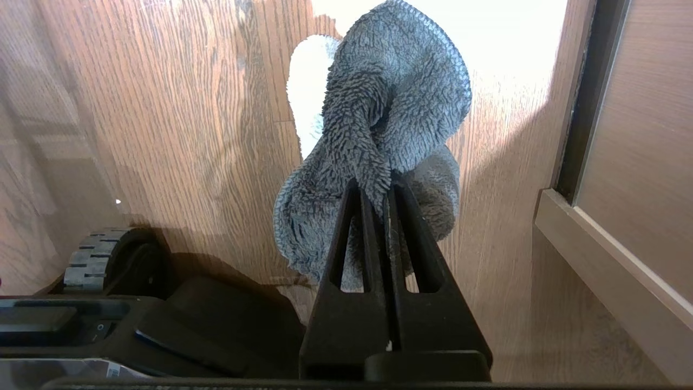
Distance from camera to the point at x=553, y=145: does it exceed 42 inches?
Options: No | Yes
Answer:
No
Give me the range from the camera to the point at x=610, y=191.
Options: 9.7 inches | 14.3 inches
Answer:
14.3 inches
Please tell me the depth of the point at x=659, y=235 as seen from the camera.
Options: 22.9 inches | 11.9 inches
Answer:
11.9 inches
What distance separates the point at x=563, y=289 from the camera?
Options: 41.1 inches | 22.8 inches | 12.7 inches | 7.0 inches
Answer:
22.8 inches
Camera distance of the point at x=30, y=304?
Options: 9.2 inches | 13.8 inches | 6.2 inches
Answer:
13.8 inches
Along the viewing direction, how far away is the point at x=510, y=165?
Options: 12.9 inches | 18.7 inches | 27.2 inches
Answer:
18.7 inches
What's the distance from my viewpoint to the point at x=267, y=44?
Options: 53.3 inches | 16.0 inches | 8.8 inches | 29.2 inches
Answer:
16.0 inches
